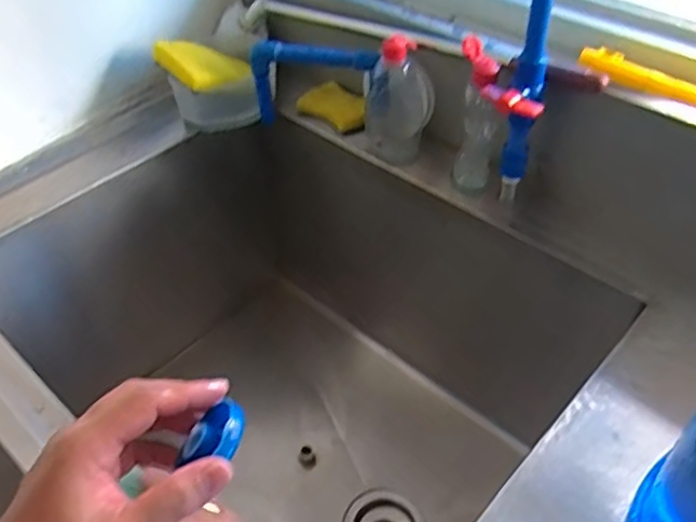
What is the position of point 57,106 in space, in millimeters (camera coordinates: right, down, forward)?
(-390, -208, 875)

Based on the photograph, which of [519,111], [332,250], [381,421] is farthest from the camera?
[332,250]

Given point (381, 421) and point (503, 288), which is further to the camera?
point (503, 288)

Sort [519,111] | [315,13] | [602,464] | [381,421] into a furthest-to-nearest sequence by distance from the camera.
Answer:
[381,421]
[315,13]
[519,111]
[602,464]

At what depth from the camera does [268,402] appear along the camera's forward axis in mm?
1029

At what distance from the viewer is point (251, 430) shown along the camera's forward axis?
39.34 inches

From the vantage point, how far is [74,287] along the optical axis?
0.903 metres

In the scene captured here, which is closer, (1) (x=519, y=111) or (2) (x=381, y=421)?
(1) (x=519, y=111)

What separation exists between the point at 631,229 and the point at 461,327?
1.934 ft

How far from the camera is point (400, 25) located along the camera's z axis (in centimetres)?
77.7

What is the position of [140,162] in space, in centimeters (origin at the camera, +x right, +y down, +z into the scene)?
(-26.8, -12.8, 84.3)

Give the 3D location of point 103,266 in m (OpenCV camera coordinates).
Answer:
(-0.348, 0.008, 0.924)

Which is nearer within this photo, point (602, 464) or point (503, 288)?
point (602, 464)

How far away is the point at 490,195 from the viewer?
0.769 metres

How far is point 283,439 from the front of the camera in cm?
99.7

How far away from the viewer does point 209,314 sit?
115.8cm

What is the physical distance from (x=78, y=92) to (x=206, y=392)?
2.209 ft

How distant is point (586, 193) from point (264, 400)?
575mm

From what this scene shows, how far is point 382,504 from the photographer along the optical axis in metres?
0.911

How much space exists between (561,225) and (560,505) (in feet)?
1.265

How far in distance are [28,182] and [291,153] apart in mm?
384

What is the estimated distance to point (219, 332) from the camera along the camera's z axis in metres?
1.090

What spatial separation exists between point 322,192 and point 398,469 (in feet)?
1.561
